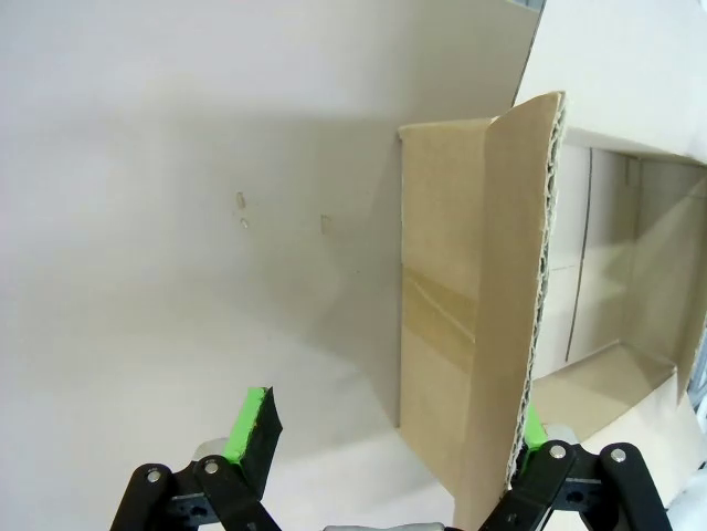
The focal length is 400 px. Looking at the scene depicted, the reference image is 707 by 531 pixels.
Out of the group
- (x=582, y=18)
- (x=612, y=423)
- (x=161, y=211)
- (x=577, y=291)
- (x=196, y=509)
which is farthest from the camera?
(x=577, y=291)

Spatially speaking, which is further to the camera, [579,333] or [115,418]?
[579,333]

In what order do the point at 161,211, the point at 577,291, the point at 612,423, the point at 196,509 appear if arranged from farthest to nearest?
the point at 577,291 → the point at 612,423 → the point at 161,211 → the point at 196,509

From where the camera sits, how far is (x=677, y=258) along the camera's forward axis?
36.0 cm

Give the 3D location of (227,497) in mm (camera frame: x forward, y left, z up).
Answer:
(83, 32, -51)

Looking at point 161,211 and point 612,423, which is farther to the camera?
point 612,423

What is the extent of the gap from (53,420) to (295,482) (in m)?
0.203

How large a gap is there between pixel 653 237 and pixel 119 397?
559 mm

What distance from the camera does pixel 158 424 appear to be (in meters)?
0.248

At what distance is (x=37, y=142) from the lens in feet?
0.558

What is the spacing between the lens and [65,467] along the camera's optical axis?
22.3 centimetres

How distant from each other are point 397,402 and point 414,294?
106 millimetres

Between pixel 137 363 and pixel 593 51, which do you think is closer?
pixel 593 51

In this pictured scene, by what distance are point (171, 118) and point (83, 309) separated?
129 millimetres

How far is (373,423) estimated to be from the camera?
325 millimetres

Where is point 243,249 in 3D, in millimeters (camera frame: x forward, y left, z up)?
(244, 75, 23)

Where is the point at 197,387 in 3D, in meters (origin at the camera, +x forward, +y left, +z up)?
(0.254, 0.114, -0.070)

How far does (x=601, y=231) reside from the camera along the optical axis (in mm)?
382

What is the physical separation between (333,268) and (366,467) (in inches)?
7.42

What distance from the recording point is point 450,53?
263 millimetres

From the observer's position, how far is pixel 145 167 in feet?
0.672

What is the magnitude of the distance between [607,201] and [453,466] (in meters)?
0.324

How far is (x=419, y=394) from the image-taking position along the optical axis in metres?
0.292
